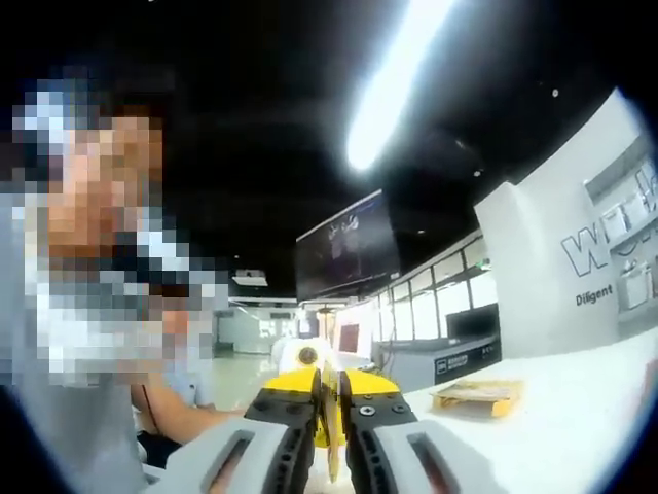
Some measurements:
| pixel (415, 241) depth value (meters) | 3.7 |
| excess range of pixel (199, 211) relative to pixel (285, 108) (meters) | 1.1 |
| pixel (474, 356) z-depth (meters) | 2.0 |
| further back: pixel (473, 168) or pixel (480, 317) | pixel (480, 317) |
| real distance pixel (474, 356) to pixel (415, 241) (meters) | 2.3 |
